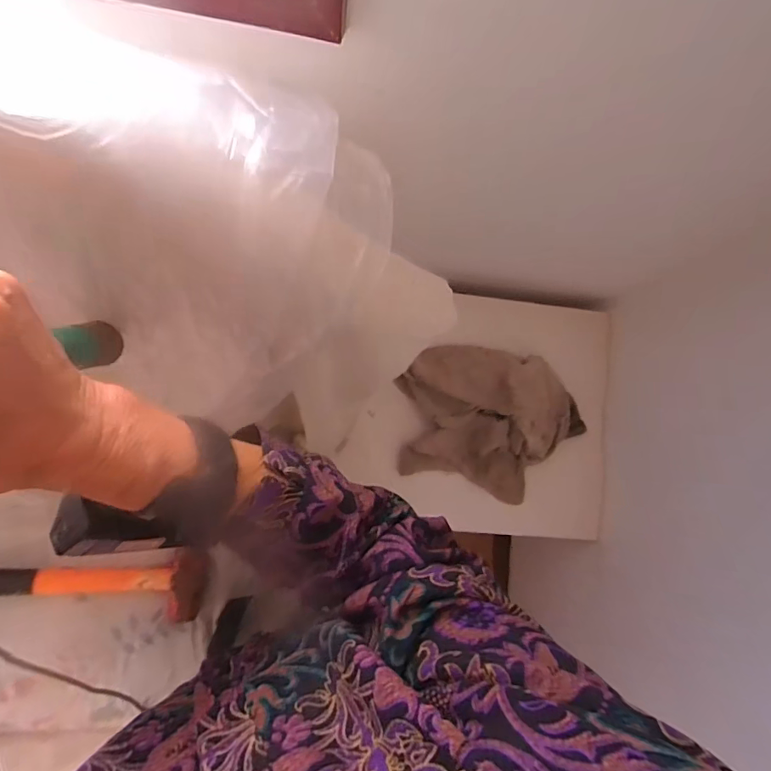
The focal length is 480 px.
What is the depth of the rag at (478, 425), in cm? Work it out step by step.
Endpoints: (419, 432), (586, 431)
Actual size ≈ 26.5 cm
Apparent size = √((586 - 419)² + (432 - 431)²) = 167 px
Distance from the camera = focal length × actual size / apparent size = 480 × 26.5 / 167 = 76.2 cm
